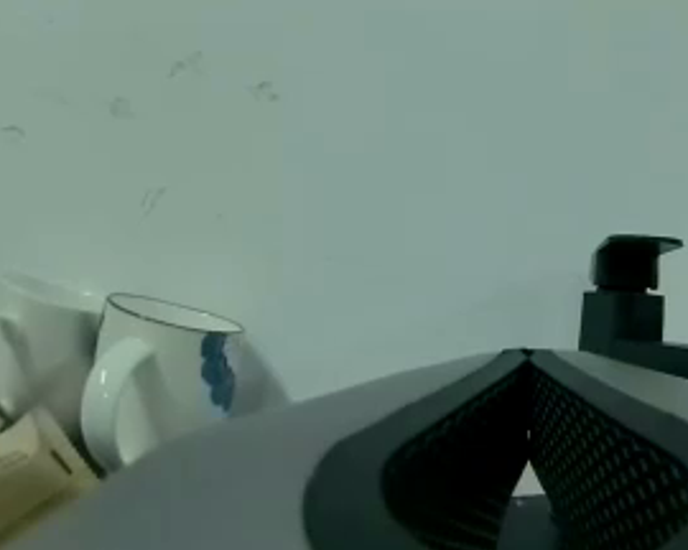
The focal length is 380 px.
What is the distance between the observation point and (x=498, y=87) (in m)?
0.274

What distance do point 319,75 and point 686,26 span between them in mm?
437

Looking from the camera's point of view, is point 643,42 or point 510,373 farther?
point 643,42

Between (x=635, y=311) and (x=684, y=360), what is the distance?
53 millimetres

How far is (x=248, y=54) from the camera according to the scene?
0.934 feet

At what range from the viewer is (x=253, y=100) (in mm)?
283

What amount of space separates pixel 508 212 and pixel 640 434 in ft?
0.778

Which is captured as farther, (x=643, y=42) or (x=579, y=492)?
(x=643, y=42)

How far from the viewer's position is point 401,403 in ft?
0.295

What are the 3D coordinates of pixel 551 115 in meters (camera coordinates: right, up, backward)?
(0.166, 0.132, -0.270)

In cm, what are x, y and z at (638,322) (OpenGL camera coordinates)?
(16.7, -3.9, -18.8)

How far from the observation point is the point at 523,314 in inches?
10.54

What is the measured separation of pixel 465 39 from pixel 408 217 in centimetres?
16.5

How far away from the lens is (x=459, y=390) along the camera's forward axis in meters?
0.094

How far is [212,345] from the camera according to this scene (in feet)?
0.710

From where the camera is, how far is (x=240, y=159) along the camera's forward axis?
282 millimetres

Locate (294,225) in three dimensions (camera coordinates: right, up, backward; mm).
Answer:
(-34, 33, -279)

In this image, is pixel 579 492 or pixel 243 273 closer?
pixel 579 492

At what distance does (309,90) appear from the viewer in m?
0.281

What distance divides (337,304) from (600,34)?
35.2 cm

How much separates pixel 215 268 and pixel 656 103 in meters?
0.414
